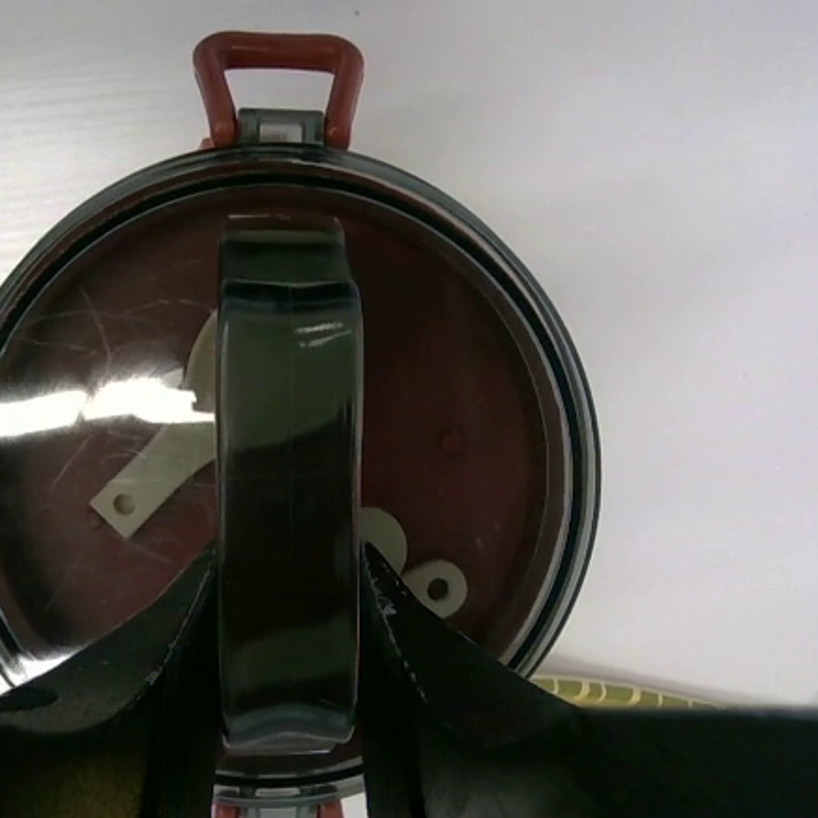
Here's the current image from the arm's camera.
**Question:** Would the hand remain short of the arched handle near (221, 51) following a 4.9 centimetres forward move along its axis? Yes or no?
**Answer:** Yes.

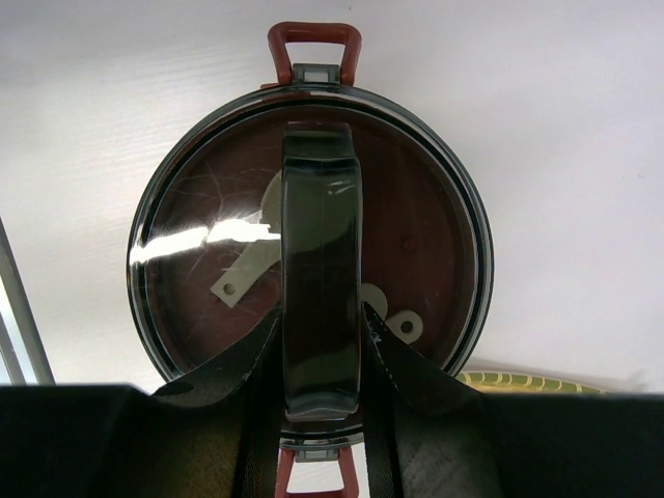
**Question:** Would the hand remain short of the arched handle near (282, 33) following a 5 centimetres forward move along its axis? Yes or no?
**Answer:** Yes.

